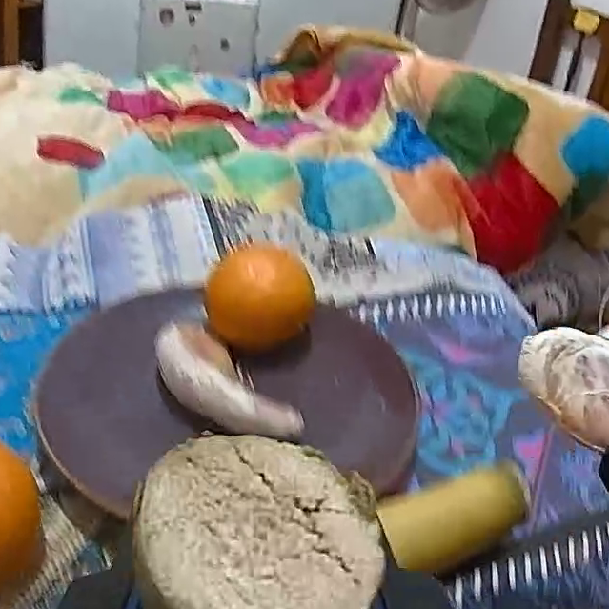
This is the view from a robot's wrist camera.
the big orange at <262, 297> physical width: 0.063 m.
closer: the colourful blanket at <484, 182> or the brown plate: The brown plate.
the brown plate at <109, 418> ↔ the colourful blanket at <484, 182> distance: 0.628 m.
